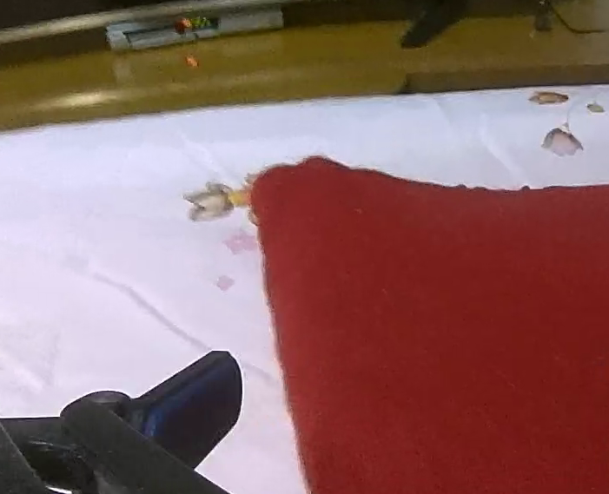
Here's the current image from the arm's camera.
Prompt: Please report the distance between the lens and the point at (257, 166).
(A) 0.443 meters
(B) 1.738 meters
(C) 0.877 meters
Response: A

Prompt: From the camera's point of view, is the point at (517, 0) or the bed at (23, 263) farther away?
(A) the bed at (23, 263)
(B) the point at (517, 0)
Response: B

Prompt: Which is the closer of the two, the long wooden TV stand at (587, 37) or the folded red cloth at (509, 324)?
(A) the folded red cloth
(B) the long wooden TV stand
Response: A

Prompt: Answer this for the image: the point at (119, 432) closer to the camera than the point at (16, 97)?
(A) No
(B) Yes
Response: B

Prompt: Which is further into the scene, the point at (275, 17) or the point at (80, 314)?
(A) the point at (80, 314)
(B) the point at (275, 17)
Response: B

Prompt: How far into the scene is the point at (354, 157), counting from the camera?
(A) 0.444 meters
(B) 0.113 meters
(C) 0.224 meters
(D) 0.057 meters
Response: A

